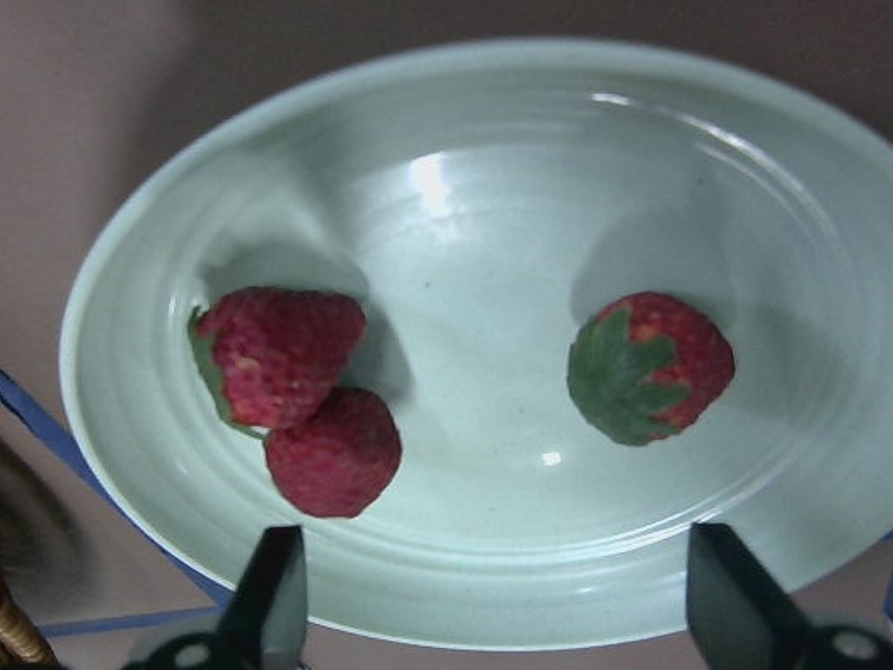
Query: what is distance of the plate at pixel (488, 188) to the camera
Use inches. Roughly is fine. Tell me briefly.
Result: Roughly 6 in from the viewpoint.
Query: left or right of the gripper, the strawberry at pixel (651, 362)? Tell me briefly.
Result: For the strawberry at pixel (651, 362), it's right.
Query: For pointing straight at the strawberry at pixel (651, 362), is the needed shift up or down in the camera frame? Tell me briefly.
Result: Up, toward the strawberry at pixel (651, 362).
